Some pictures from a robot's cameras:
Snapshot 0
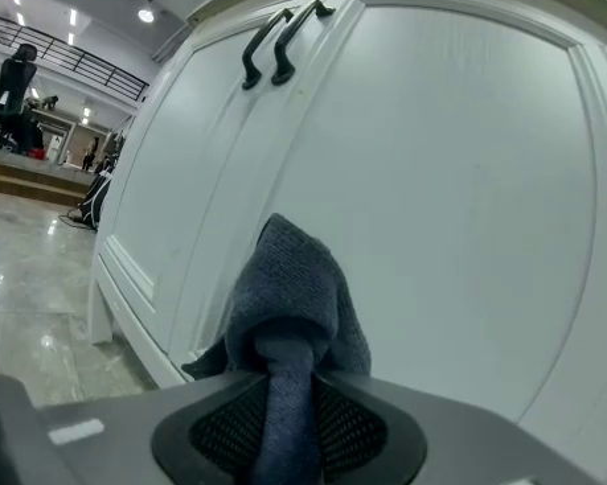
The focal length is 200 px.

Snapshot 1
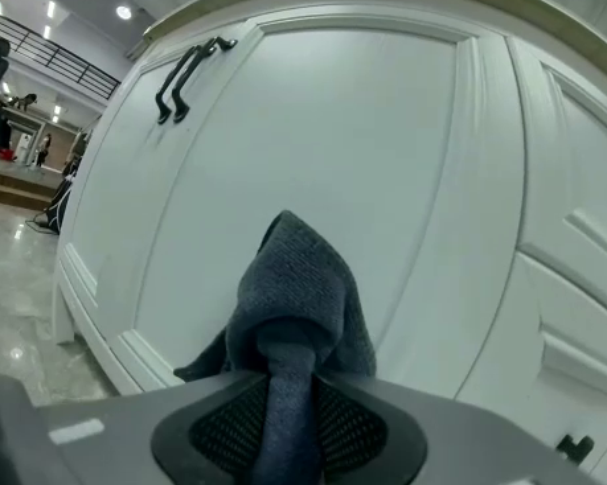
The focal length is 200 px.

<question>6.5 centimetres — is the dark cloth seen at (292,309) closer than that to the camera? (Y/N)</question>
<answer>N.</answer>
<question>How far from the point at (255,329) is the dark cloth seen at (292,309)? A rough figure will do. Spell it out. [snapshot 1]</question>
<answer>Two centimetres.</answer>
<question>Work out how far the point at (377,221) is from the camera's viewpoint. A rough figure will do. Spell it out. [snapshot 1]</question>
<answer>Ten centimetres.</answer>
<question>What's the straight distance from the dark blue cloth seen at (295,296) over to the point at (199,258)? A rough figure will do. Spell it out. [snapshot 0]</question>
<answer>Nine centimetres.</answer>
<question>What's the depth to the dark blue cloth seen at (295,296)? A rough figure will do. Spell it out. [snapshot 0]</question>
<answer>Nine centimetres.</answer>
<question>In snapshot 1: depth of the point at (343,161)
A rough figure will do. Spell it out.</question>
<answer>Eleven centimetres.</answer>
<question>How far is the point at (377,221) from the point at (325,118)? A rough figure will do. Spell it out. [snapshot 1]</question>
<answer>Eight centimetres.</answer>
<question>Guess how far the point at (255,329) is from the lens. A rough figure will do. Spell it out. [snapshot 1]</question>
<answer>Nine centimetres.</answer>
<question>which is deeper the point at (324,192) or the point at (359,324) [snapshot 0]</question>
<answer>The point at (324,192).</answer>
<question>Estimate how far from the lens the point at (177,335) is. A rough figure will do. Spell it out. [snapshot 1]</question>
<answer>Twelve centimetres.</answer>
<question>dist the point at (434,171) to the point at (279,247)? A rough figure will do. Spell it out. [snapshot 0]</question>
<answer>Nine centimetres.</answer>
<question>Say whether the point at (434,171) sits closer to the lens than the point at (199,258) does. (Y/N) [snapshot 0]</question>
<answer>Y.</answer>
